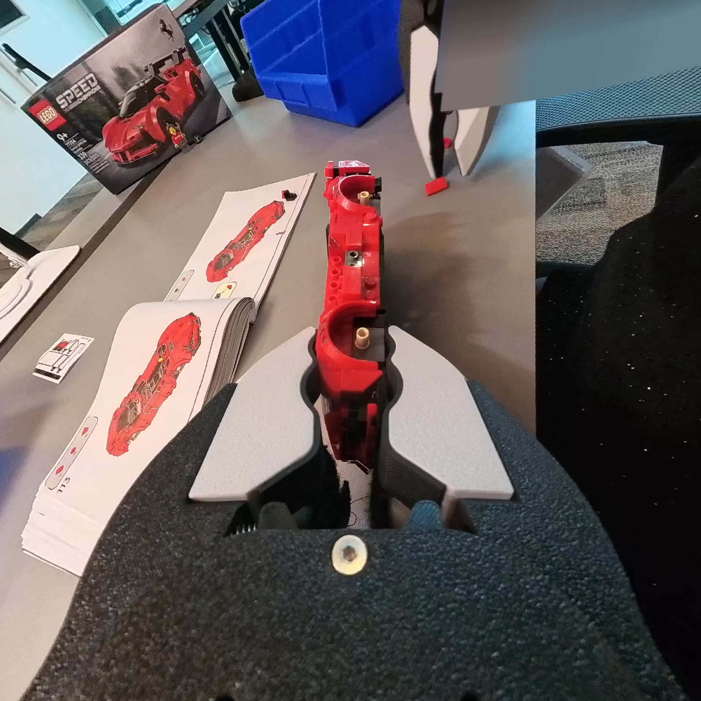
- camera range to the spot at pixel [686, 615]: 9.5 centimetres
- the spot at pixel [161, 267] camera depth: 33.6 centimetres
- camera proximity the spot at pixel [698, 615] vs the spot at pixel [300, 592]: The spot at pixel [300, 592]
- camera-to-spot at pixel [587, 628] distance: 4.2 centimetres
